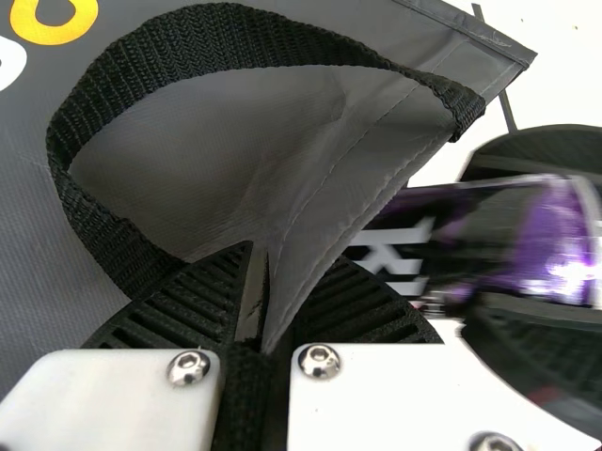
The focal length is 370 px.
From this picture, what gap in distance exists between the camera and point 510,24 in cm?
53.0

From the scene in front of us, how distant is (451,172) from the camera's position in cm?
43.0

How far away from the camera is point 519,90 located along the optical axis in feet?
1.67

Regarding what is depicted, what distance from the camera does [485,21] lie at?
51.0cm

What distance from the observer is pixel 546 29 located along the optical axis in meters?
0.56

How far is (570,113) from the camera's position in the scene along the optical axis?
54.6 cm

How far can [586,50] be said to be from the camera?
597 mm
